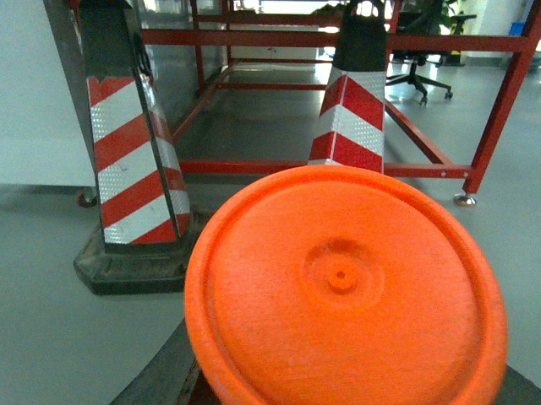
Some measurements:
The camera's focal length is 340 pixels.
Of the point at 154,178 and the point at 251,237, the more remote from the camera is the point at 154,178.
For the point at 310,192 versus the point at 379,103, closer to the camera is the point at 310,192.
In camera coordinates, the point at 255,240 has a depth of 6 centimeters.
The actual distance between the point at 251,237 and the point at 174,262 is close to 88 centimeters.
The depth of the point at 174,262 is 89 centimeters.
